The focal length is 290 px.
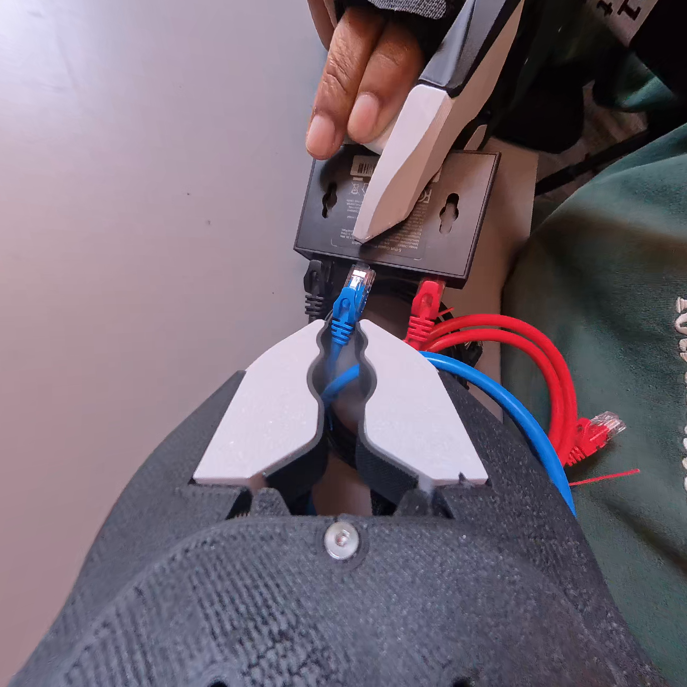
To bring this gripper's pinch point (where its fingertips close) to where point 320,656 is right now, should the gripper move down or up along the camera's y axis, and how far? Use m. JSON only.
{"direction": "down", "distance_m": 0.051}

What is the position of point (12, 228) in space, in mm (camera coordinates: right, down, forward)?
(-124, -43, 108)

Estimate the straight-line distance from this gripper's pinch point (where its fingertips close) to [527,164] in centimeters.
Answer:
27.0

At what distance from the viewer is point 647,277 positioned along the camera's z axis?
0.642 feet

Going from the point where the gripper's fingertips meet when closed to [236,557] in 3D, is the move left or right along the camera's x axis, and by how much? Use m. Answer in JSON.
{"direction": "left", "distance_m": 0.017}

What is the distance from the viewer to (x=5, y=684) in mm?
102

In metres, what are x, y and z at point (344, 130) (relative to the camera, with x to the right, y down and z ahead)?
(0.000, -0.090, 0.121)

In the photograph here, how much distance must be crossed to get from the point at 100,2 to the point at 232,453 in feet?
0.642

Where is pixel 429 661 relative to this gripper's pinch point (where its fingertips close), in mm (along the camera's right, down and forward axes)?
(12, 51, -106)

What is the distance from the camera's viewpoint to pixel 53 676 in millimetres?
39

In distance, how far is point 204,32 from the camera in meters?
0.142

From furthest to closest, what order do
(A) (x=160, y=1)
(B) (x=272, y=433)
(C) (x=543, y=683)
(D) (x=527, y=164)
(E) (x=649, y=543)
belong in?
1. (D) (x=527, y=164)
2. (E) (x=649, y=543)
3. (A) (x=160, y=1)
4. (B) (x=272, y=433)
5. (C) (x=543, y=683)

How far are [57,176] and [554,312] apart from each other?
30.5cm

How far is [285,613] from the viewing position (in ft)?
0.137

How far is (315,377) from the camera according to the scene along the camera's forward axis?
0.317ft

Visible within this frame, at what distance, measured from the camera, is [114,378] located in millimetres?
121

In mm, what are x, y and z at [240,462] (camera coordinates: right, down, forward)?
(-24, 27, 66)

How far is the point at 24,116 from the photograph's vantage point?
0.362 feet

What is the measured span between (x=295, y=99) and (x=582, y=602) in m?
0.225

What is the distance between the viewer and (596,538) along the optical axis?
19.7 centimetres

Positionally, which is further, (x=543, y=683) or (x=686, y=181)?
(x=686, y=181)

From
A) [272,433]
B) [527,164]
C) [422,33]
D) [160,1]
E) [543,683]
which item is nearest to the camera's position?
[543,683]

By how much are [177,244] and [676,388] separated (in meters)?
0.296

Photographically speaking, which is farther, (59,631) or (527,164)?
(527,164)

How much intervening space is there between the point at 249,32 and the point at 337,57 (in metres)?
0.087

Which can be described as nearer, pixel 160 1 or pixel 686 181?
pixel 160 1

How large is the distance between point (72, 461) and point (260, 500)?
0.350 feet
